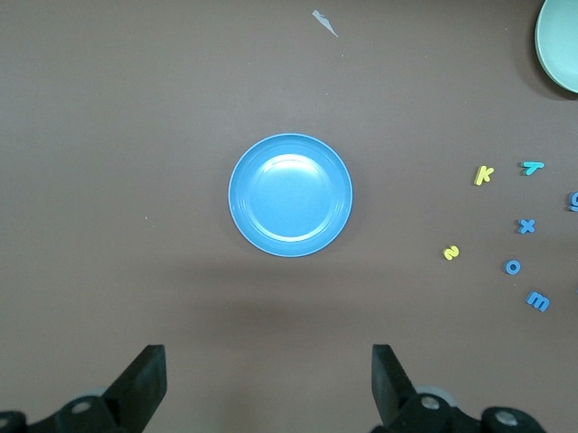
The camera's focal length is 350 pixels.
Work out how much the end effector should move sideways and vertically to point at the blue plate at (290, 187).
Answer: 0.7 centimeters to the right / 8.0 centimeters up
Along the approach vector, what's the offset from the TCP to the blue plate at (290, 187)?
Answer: 41.8 centimeters
